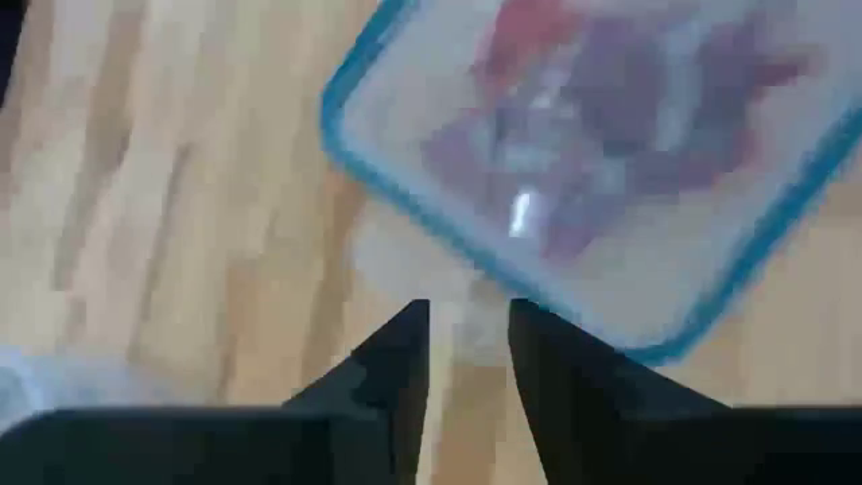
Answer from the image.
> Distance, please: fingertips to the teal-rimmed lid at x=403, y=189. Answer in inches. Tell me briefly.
Something like 6.2 inches.
